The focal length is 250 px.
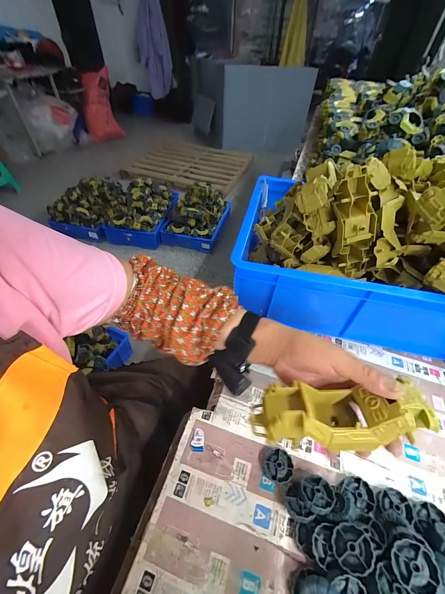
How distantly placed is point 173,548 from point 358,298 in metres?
0.42

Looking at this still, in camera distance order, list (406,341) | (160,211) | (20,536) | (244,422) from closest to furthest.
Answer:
1. (20,536)
2. (244,422)
3. (406,341)
4. (160,211)

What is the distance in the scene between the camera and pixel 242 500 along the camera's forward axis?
0.32 metres

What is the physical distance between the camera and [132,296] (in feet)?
1.13

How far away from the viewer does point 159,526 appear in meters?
0.30

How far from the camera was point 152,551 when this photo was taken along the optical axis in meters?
0.28

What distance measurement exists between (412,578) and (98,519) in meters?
0.33

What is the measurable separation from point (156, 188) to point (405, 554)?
2.32 m

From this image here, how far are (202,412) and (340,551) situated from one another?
0.710 feet

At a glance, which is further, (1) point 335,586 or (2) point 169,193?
(2) point 169,193

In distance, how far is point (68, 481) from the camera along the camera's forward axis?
0.24 meters

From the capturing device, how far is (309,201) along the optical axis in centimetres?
42.6

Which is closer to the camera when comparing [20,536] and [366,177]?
[20,536]

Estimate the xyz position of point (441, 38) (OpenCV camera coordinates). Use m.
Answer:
(1.500, -1.771, 1.707)

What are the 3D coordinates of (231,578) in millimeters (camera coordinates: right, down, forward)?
(10, 308, 273)

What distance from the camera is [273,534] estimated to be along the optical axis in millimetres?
296

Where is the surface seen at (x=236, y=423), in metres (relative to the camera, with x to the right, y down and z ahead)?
(0.022, 0.190, 0.375)

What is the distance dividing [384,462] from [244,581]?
0.23 meters

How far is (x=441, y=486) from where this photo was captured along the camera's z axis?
1.089 feet

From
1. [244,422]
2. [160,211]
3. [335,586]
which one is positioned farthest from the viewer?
[160,211]

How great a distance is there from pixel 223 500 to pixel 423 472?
27.7 centimetres

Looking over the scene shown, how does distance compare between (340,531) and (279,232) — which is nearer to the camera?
(340,531)

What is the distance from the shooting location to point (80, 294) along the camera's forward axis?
272mm
